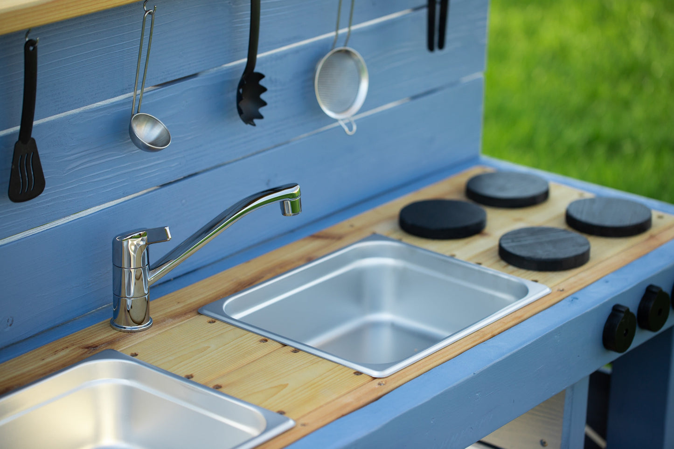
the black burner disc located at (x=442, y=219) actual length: 0.4 ft
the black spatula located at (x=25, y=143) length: 0.6 ft
